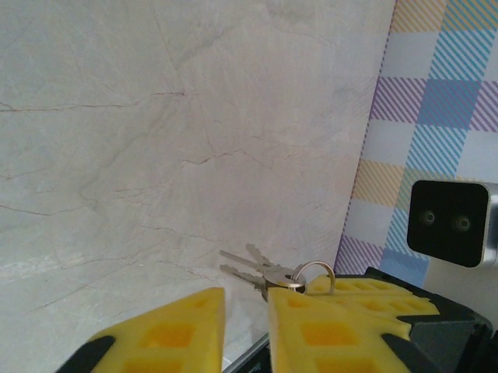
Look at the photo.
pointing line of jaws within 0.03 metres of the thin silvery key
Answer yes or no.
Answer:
Yes.
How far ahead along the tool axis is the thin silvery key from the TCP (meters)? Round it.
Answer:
0.02 metres.
